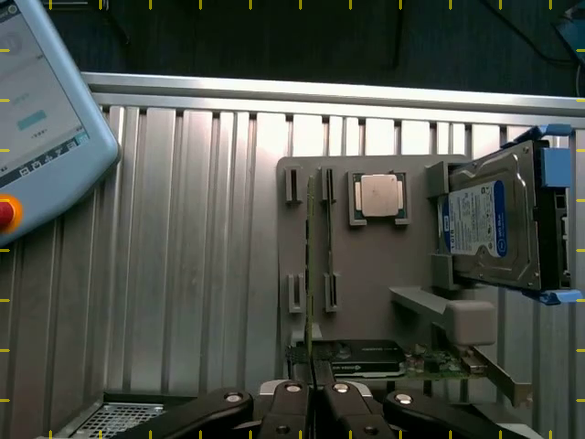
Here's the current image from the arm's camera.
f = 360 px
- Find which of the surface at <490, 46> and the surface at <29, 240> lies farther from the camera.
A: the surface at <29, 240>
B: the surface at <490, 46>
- B
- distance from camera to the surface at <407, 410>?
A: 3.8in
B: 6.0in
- A
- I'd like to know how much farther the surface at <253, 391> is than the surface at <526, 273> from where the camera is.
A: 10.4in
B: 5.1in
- B
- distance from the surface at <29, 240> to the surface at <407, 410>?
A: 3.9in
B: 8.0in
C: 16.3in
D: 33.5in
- C
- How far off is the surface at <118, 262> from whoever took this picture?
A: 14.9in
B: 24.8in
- A
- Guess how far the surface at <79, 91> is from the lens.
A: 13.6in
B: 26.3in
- A
